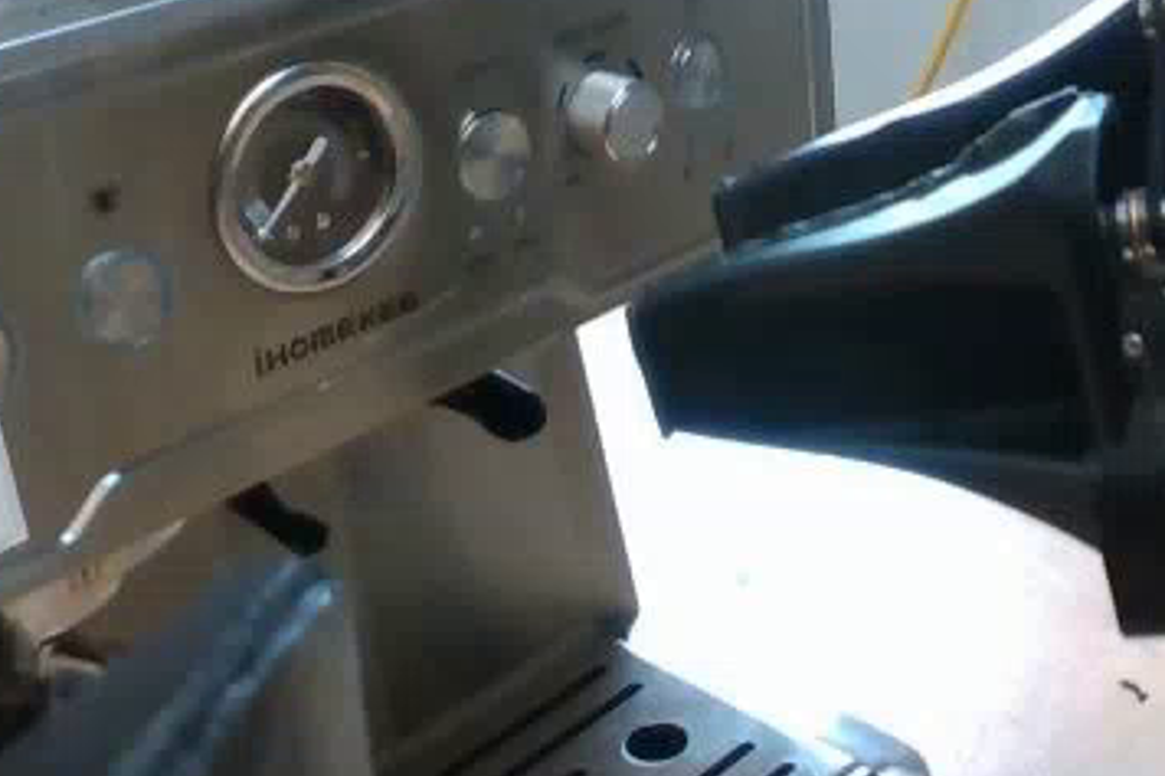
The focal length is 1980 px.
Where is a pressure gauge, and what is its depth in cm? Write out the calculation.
Pixel: (319, 145)
Edge pixels: (315, 63), (315, 289)
Size in the image = 289 − 63 = 226 px
Actual size ≈ 4.5 cm
Depth = focal length × actual size ÷ size in the image = 1980 × 4.5 ÷ 226 = 39.4 cm
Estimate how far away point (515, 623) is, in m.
0.604
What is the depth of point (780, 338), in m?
0.270
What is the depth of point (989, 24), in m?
1.630
